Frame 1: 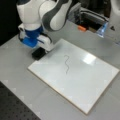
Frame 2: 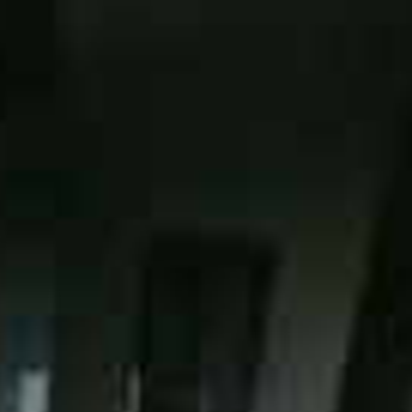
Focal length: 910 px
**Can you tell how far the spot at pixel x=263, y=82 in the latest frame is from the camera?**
68 mm

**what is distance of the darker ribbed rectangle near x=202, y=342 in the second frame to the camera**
77 mm

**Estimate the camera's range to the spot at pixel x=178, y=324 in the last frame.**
77 mm

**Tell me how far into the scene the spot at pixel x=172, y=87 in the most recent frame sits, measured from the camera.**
69 mm

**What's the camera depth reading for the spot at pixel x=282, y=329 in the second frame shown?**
76 mm

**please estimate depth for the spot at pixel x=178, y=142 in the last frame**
70 mm

